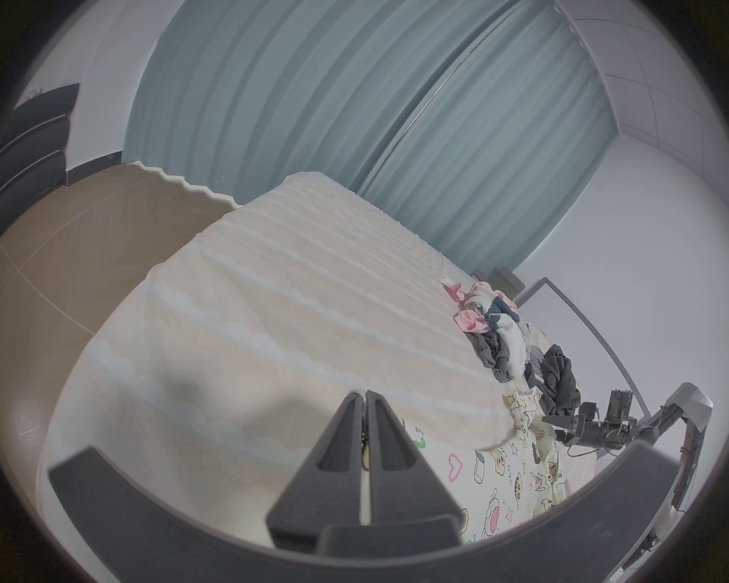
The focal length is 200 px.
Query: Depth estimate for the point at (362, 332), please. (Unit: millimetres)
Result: Measured from the camera, the point at (362, 332) is 240 mm away.
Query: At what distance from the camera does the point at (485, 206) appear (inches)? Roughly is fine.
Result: From where the picture was taken, the point at (485, 206) is about 49 in away.
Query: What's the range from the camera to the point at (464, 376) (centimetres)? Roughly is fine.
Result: Seen from the camera, the point at (464, 376) lies at a depth of 30 cm.
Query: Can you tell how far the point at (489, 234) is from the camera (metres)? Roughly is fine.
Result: The point at (489, 234) has a depth from the camera of 1.43 m.
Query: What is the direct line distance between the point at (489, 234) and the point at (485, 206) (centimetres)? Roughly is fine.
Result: The estimated distance from the point at (485, 206) to the point at (489, 234) is 28 cm.
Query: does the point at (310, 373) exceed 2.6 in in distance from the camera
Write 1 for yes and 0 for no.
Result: 1
